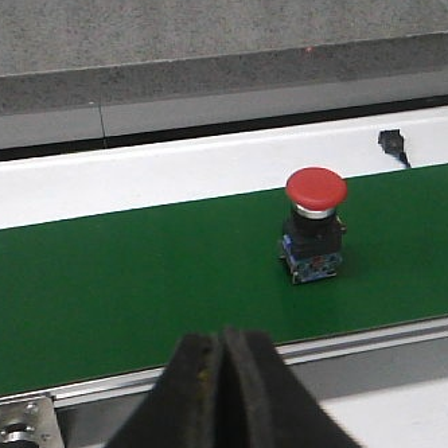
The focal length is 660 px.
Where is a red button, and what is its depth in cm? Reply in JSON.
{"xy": [315, 187], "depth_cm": 40.7}
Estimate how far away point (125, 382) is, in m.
0.402
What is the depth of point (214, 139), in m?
0.690
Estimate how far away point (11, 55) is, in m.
0.631
